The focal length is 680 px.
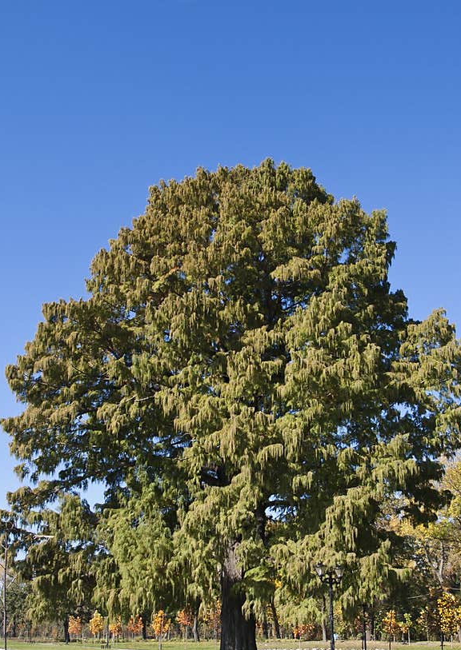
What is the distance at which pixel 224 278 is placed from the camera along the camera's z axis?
26384 mm

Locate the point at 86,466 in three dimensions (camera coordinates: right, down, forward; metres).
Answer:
(-5.78, 5.70, 26.97)

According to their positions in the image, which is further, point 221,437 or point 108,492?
point 108,492

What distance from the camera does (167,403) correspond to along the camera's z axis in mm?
23675

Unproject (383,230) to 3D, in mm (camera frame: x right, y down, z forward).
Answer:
(6181, -3787, 27490)

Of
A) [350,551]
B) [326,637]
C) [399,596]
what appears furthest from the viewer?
[326,637]

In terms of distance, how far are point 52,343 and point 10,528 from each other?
736 centimetres

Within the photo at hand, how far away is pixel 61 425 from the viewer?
26.3 metres

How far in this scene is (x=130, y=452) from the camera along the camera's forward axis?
2617 centimetres

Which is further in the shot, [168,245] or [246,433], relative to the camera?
[168,245]

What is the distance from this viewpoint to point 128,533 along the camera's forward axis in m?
23.6

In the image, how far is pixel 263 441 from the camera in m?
21.7

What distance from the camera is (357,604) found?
19.8 meters

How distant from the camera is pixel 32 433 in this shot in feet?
87.2

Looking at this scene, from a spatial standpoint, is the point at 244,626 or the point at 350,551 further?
the point at 244,626

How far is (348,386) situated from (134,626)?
2395 inches

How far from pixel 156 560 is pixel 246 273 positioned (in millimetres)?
11168

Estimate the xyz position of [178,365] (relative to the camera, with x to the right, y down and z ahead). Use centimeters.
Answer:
(-200, 157, 2574)

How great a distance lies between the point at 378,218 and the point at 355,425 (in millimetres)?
8786

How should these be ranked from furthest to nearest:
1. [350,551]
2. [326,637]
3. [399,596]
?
[326,637], [399,596], [350,551]

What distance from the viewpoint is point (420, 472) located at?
23.9 m

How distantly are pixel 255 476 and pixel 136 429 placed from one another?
6.55 m

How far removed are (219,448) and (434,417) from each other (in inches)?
313
